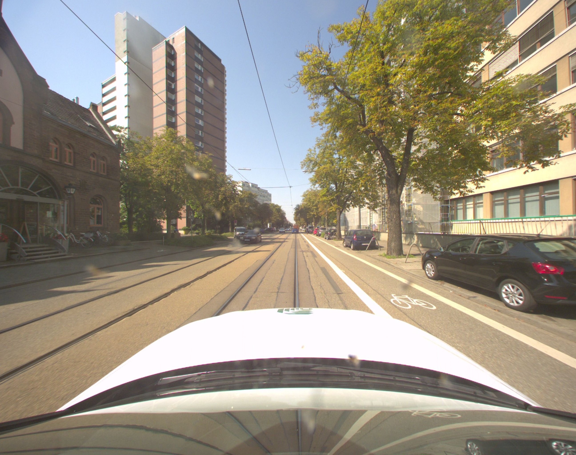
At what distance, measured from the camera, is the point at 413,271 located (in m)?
7.87

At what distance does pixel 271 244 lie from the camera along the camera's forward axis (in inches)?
832

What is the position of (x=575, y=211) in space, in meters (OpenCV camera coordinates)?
(18.39, -0.97, 14.00)

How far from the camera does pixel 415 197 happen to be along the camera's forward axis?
26.2 meters

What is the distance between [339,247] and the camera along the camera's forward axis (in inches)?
727

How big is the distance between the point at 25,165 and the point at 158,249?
8.47m

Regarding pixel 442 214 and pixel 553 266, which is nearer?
pixel 553 266

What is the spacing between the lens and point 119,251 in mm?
13807

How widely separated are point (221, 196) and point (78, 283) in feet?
67.8

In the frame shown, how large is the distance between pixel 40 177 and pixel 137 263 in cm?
629

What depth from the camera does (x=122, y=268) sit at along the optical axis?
9560 mm

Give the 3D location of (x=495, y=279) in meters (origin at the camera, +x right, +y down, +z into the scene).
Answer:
(4.31, 1.11, 4.56)

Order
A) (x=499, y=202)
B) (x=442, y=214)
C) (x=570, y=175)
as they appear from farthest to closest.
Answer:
(x=442, y=214), (x=499, y=202), (x=570, y=175)

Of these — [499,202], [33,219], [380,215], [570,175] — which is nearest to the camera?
[33,219]

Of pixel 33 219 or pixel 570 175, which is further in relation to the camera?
pixel 570 175

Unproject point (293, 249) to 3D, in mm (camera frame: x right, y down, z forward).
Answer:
(87, 1699, 15907)

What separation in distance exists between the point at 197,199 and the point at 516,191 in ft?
104

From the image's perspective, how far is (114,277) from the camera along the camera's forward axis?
722cm

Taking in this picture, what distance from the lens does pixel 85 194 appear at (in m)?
15.4

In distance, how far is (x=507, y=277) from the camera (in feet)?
14.6

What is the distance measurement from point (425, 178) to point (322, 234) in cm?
2436

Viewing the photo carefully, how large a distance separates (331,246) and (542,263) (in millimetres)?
15851
